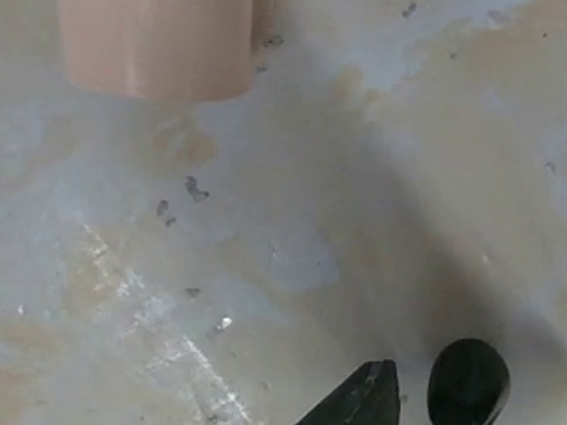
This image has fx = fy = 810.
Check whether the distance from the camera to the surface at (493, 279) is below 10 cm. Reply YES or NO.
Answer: NO
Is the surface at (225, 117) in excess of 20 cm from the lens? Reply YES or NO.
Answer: NO
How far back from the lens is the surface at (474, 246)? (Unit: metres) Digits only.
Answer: 0.142
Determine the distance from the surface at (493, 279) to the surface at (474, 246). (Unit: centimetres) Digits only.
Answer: 0.8
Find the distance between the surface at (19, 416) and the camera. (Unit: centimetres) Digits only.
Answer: 16.3
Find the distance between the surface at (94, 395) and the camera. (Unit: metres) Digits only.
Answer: 0.160
